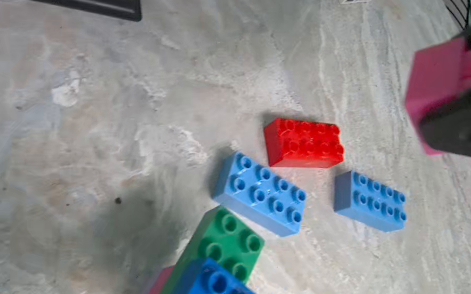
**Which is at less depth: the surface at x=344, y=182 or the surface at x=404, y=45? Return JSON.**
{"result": "surface at x=344, y=182"}

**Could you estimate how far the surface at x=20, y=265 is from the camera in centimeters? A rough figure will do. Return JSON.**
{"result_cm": 18}

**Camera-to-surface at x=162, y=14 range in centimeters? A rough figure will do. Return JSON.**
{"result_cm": 27}

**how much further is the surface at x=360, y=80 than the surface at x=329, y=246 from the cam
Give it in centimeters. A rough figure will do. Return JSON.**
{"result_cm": 9}

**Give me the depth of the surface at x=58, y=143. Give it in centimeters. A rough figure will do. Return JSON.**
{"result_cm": 21}

